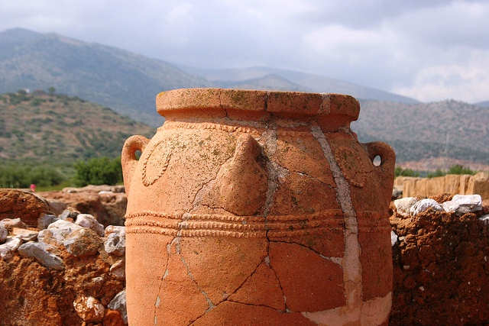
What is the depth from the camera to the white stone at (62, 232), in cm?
381.2
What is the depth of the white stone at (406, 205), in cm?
412.9
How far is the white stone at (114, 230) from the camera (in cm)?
405.5
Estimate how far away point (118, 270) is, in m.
3.72
